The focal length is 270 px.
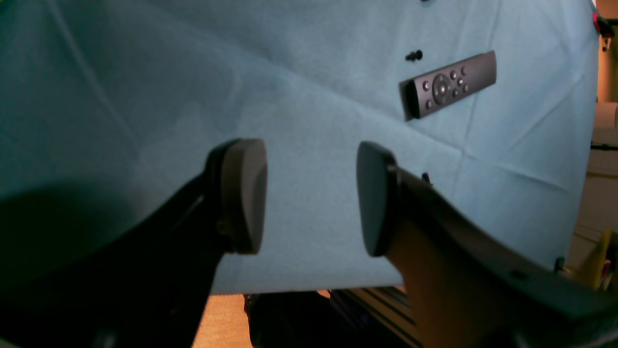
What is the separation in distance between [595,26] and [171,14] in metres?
0.896

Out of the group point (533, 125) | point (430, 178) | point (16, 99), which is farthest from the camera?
point (533, 125)

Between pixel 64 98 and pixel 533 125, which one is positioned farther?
pixel 533 125

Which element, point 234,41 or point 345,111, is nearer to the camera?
point 234,41

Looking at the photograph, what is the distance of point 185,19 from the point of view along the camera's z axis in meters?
0.150

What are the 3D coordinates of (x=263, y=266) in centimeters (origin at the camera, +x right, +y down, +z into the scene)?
(-3.4, 6.8, 19.5)

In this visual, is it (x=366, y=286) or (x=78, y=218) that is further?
(x=366, y=286)

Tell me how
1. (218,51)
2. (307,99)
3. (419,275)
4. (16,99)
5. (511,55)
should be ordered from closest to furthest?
(419,275) < (16,99) < (218,51) < (307,99) < (511,55)

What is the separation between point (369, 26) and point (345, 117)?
0.080 meters

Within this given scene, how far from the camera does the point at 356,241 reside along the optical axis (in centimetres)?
24.6

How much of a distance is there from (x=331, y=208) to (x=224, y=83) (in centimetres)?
12.6

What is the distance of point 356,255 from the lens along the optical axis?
0.814 feet

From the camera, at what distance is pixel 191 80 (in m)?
0.156

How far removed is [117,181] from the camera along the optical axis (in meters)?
0.142

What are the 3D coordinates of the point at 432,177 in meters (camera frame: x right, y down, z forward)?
(0.142, 0.004, 0.304)

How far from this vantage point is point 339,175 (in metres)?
0.225

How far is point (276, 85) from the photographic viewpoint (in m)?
0.184

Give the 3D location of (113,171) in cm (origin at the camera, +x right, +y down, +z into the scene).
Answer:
(-10.5, -0.2, 14.1)

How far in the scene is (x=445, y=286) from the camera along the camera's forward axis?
63 millimetres

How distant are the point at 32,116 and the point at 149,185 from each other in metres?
0.058

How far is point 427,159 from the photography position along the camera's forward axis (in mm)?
293

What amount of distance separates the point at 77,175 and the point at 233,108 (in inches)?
3.51

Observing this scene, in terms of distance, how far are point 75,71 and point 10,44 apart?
24 millimetres
